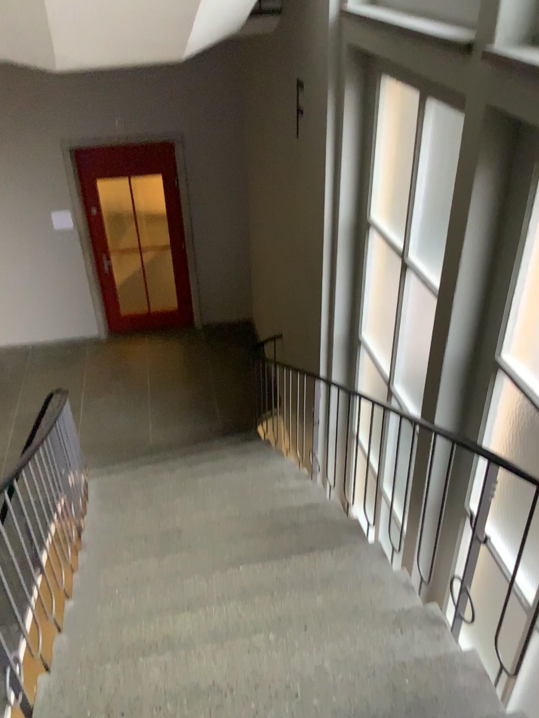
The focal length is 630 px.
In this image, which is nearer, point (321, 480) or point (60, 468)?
point (60, 468)

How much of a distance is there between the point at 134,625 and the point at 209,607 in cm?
33

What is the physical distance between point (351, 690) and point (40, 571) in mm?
1387

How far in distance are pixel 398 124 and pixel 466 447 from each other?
179 cm

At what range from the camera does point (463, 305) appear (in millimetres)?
2610

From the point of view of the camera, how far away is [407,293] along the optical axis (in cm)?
352

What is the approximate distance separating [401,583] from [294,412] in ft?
6.69

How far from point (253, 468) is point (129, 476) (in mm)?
930

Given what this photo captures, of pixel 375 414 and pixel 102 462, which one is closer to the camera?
pixel 375 414

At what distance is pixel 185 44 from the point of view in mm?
3646

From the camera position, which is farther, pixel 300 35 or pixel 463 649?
pixel 300 35

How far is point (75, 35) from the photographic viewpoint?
3314mm

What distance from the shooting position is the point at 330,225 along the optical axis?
436 centimetres

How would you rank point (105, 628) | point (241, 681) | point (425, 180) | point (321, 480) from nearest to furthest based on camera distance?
point (241, 681) → point (105, 628) → point (425, 180) → point (321, 480)

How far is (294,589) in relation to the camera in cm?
292

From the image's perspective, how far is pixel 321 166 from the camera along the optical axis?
4101mm

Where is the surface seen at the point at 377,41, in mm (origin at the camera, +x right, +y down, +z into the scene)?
(571, -1671, 3301)

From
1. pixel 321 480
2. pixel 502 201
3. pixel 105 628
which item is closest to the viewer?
pixel 502 201

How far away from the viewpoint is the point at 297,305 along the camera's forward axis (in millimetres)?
4890

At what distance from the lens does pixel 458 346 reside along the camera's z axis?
2.70 metres

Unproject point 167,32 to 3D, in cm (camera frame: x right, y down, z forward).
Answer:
(-55, -176, 338)

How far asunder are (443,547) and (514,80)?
1.96 m

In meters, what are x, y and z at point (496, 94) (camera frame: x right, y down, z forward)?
(0.72, -0.84, 2.00)
